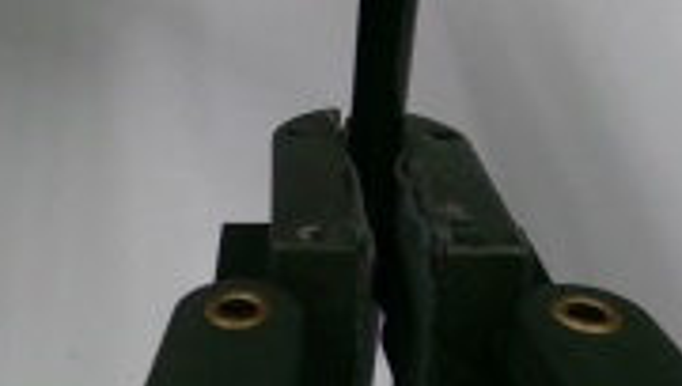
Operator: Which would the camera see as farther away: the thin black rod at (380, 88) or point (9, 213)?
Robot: point (9, 213)
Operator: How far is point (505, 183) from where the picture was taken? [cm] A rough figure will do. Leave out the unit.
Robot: 23
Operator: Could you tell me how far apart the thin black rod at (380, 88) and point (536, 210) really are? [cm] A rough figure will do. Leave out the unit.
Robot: 14
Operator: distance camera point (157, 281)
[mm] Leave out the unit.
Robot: 211
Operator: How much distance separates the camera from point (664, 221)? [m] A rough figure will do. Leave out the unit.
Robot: 0.22
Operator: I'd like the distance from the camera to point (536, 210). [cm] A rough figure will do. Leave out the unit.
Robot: 22
